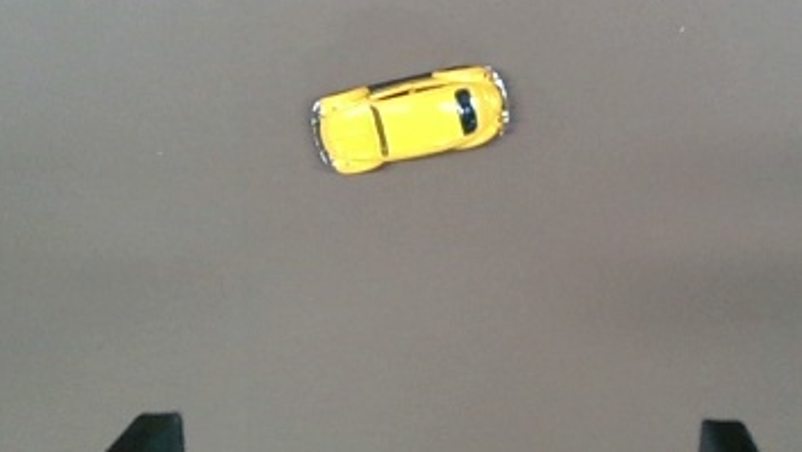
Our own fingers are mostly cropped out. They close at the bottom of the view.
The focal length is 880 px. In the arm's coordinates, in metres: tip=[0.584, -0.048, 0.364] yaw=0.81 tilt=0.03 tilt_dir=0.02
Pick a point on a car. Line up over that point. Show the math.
Car: at (448, 110)
Where the gripper would land: (469, 144)
Error right in the picture ≈ -0.011 m
Error up in the picture ≈ 0.020 m
Picture right, in the arm's axes = (cos(yaw), sin(yaw)) = (cos(0.81), sin(0.81)) = (0.689, 0.724)
Picture up, in the arm's axes = (-sin(yaw), cos(yaw)) = (-0.724, 0.689)
Move = error right * picture right + error up * picture up = -0.011 * (0.689, 0.724) + 0.020 * (-0.724, 0.689) = (-0.022, 0.006) m
Target = tip + move = (0.584, -0.048) + (-0.022, 0.006) = (0.562, -0.042) m
Distance to move = sqrt((-0.022)^2 + 0.006^2) = 0.023 m
Lined up already (within 0.02 m)? 0.023 >= 0.02, so no
